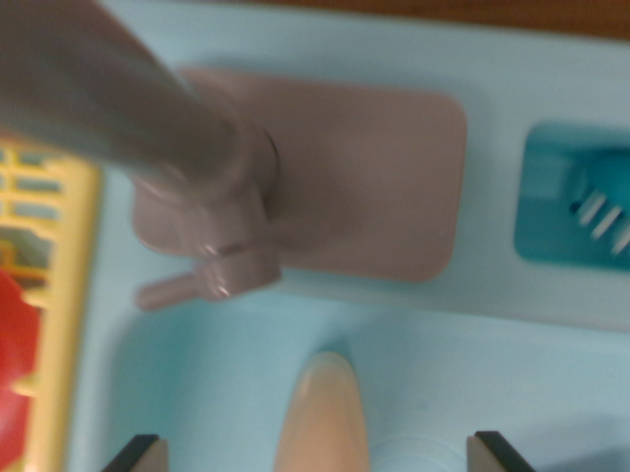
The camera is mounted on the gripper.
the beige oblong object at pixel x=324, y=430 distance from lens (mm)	165
